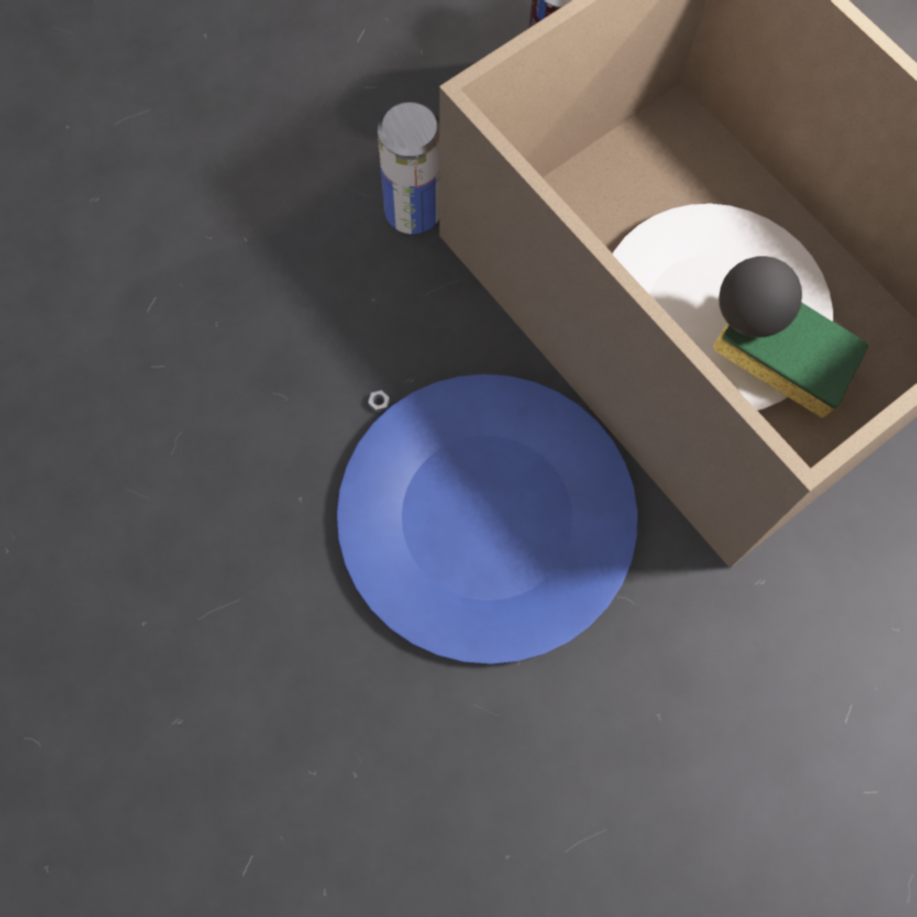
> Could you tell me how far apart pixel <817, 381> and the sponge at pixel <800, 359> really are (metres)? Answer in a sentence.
The vector from pixel <817, 381> to the sponge at pixel <800, 359> has a length of 0.024 m.
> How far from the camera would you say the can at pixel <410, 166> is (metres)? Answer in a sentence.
The camera depth at the can at pixel <410, 166> is 0.951 m.
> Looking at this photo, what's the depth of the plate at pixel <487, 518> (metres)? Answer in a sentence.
The plate at pixel <487, 518> appears at a camera distance of 0.969 m.
